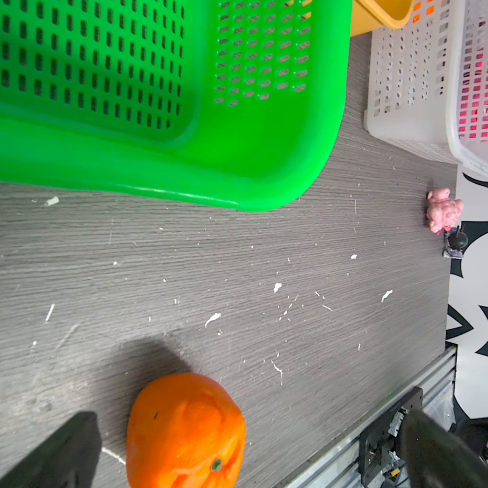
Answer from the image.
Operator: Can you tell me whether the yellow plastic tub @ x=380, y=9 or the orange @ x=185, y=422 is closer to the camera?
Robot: Looks like the orange.
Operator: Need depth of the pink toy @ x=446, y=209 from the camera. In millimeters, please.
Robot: Roughly 501 mm.
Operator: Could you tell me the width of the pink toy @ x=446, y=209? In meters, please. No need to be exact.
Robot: Roughly 0.06 m.
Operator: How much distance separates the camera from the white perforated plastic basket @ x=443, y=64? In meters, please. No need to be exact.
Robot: The camera is 0.28 m from the white perforated plastic basket @ x=443, y=64.
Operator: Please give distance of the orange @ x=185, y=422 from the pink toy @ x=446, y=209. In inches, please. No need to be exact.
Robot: 20 in
